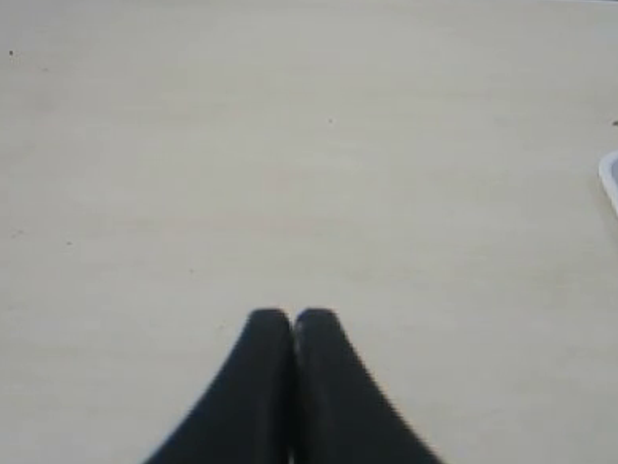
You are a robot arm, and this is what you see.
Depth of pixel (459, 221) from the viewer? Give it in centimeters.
41.0 cm
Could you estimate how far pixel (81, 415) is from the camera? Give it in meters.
0.306 m
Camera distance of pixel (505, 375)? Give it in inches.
13.2 in
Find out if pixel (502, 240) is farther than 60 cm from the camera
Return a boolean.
false
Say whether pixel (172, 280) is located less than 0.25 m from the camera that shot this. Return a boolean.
false
